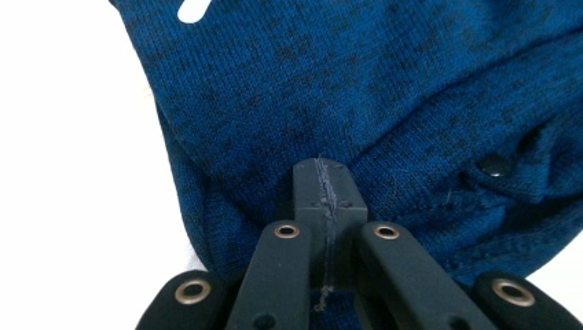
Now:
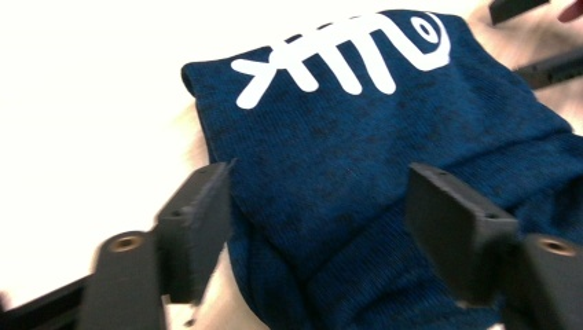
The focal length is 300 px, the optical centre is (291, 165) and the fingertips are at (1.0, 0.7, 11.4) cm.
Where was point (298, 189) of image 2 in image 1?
[262, 130]
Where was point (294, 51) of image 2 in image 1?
out of view
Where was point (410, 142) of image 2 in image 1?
[399, 59]
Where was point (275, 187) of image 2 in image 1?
[232, 129]
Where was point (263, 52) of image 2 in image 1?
out of view
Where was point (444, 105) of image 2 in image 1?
[447, 3]
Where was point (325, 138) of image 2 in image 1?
[294, 60]
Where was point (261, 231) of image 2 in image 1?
[220, 186]
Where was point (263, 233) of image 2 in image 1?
[222, 187]
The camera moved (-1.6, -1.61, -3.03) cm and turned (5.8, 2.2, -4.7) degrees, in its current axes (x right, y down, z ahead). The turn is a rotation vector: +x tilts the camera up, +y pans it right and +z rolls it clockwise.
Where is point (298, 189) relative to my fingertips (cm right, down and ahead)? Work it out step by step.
In image 1: (262, 130)
Lens distortion: small
Without the rotation = (262, 130) rotated by (-5.8, -2.2, 4.7) degrees = (252, 158)
Parallax in x = 252 - 298 = -46 px
Pixels from centre = 252 - 291 = -39 px
Depth = (focal length * move right - pixels from centre * move ahead) / parallax = (300 * (-1.6) - (-39) * (-3.03)) / (-46) = (-480 - 118.17) / (-46) = -598.17 / (-46) = 13.0 cm
Right of the camera = (x - centre x) * depth / focal length = (298 - 291) * 13.0 / 300 = 0.3 cm
Down from the camera = (y - centre y) * depth / focal length = (189 - 165) * 13.0 / 300 = 1.0 cm
From the fingertips = (right, down, depth) - fingertips = (0.3, 1.0, 13.0) - (1.0, 0.7, 11.4) = (-0.7, 0.3, 1.6) cm
If I closed now, would that point be between the fingertips? maybe
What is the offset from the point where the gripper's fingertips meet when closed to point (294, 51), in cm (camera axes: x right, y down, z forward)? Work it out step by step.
In image 1: out of view, so can't triangulate
Depth ~ 16.3 cm
Right of the camera = (x - centre x) * depth / focal length = (294 - 291) * 16.3 / 300 = 0.2 cm
Down from the camera = (y - centre y) * depth / focal length = (51 - 165) * 16.3 / 300 = -6.2 cm
From the fingertips = (right, down, depth) - fingertips = (0.2, -6.2, 16.3) - (1.0, 0.7, 11.4) = (-0.8, -6.9, 4.9) cm
If I closed now, would that point be between the fingertips? no
